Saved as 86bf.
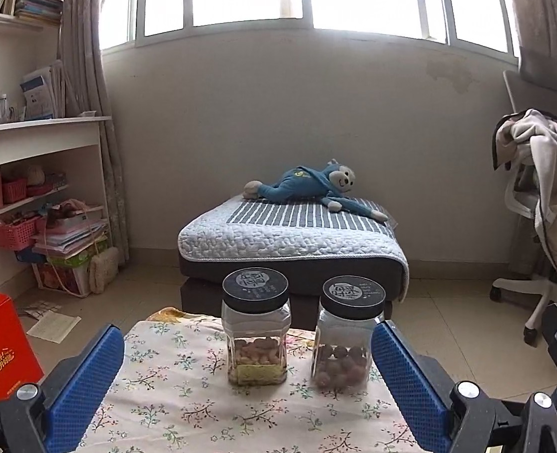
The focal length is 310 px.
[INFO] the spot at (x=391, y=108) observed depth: 1.135 m.
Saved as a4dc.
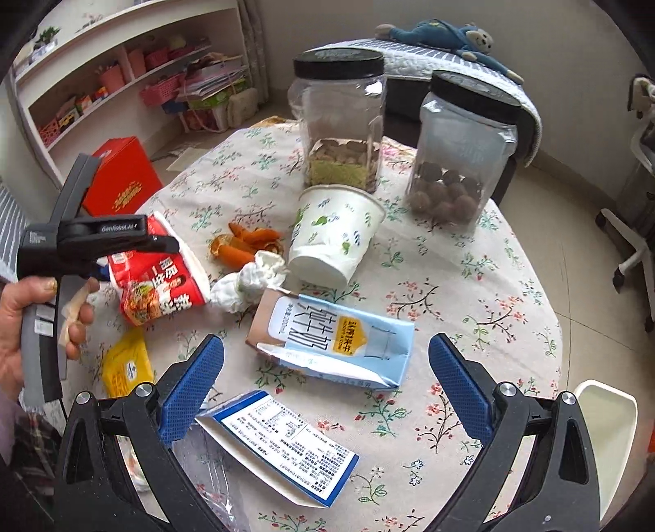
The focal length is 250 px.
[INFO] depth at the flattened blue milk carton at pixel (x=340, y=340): 0.178 m.
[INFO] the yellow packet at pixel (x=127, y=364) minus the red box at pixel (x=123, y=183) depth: -0.371 m.
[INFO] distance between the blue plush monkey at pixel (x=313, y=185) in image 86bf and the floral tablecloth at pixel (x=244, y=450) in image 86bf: 0.804 m.
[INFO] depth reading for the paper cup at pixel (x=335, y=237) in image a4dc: 0.197 m.
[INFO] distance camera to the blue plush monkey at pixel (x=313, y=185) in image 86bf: 0.989 m.
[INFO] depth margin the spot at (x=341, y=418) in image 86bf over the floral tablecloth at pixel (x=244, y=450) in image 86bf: 0.051 m.
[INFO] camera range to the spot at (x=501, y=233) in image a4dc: 0.262 m.
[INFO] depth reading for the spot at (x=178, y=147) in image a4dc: 1.001 m.
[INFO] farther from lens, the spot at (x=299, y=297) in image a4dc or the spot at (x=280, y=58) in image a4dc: The spot at (x=280, y=58) in image a4dc.
